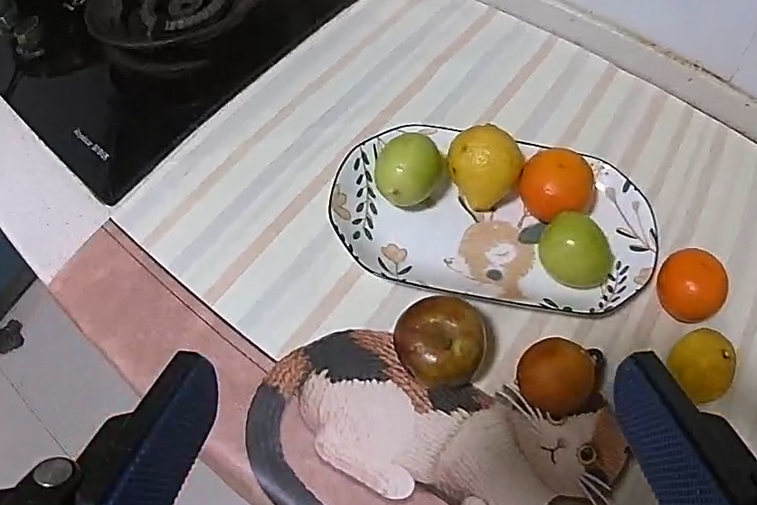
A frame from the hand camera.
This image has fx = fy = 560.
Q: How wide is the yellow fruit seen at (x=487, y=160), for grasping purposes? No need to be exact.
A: The yellow fruit seen at (x=487, y=160): about 6cm.
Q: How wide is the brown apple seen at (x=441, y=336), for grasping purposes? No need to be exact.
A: The brown apple seen at (x=441, y=336): about 6cm.
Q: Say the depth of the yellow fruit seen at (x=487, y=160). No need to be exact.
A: It's about 44cm away.
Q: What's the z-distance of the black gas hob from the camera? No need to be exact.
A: It's roughly 55cm from the lens.
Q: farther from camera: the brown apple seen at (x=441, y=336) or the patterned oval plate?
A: The patterned oval plate is the more distant one.
